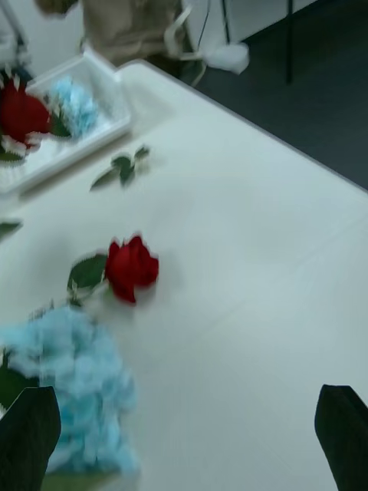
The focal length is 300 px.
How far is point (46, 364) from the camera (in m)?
0.313
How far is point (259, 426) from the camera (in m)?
0.311
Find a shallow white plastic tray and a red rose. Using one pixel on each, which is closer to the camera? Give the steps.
Shallow white plastic tray: at (34, 173), depth ≈ 64.9 cm
Red rose: at (130, 265), depth ≈ 41.0 cm
Comparison: 41.0 < 64.9
Closer: red rose
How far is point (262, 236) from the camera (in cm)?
44.5
